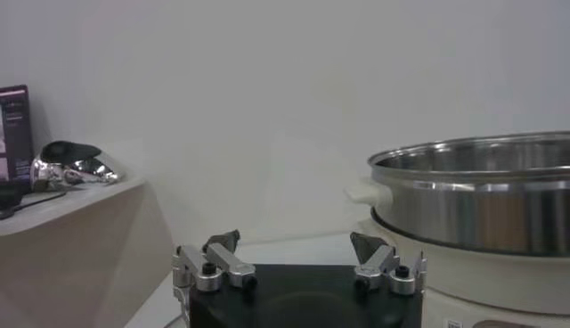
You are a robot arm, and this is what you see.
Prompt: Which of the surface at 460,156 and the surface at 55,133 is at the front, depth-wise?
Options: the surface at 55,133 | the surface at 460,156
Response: the surface at 460,156

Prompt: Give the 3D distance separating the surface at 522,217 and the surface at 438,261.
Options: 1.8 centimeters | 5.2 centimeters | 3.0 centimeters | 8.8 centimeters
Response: 8.8 centimeters

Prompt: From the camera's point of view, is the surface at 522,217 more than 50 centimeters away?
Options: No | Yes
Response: No

